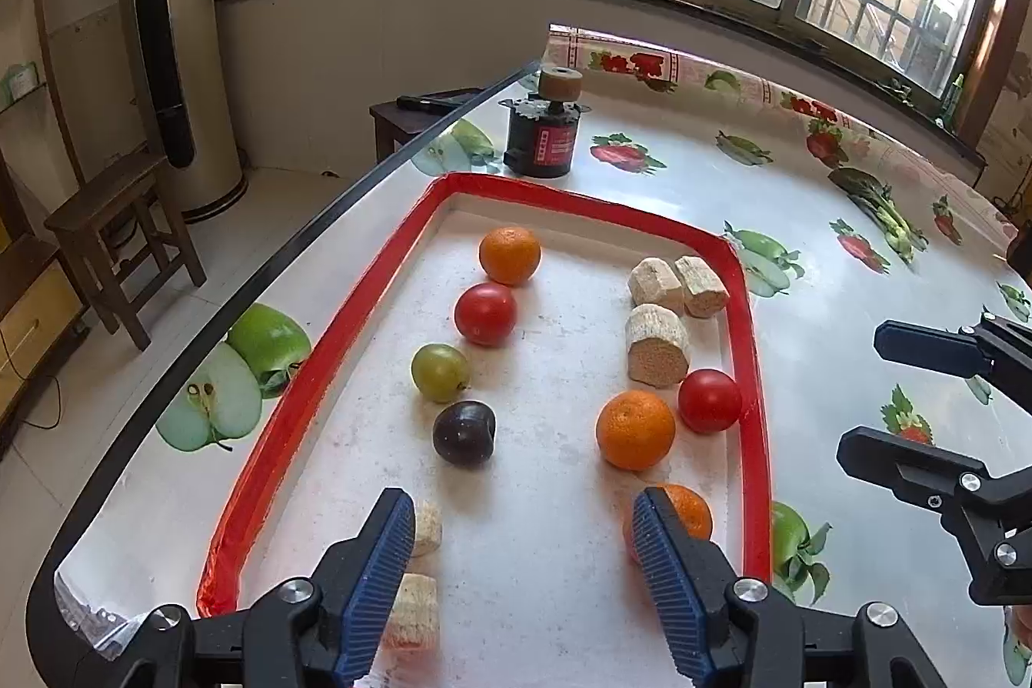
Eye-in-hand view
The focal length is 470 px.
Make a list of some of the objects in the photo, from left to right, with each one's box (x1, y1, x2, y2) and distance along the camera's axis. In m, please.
1. wooden stool: [368, 88, 482, 162]; 1.043 m
2. beige corn cob piece: [382, 573, 439, 651]; 0.139 m
3. beige corn cob piece: [411, 502, 442, 559]; 0.162 m
4. green grape: [411, 344, 471, 404]; 0.208 m
5. dark purple plum: [432, 400, 496, 467]; 0.188 m
6. red tomato: [454, 282, 517, 346]; 0.229 m
7. orange fruit: [478, 227, 541, 286]; 0.259 m
8. orange fruit: [596, 390, 676, 471]; 0.192 m
9. orange fruit: [622, 483, 713, 564]; 0.167 m
10. beige corn cob piece: [625, 304, 689, 387]; 0.222 m
11. beige corn cob piece: [628, 258, 684, 315]; 0.256 m
12. beige corn cob piece: [675, 256, 729, 318]; 0.263 m
13. red tomato: [677, 369, 743, 433]; 0.212 m

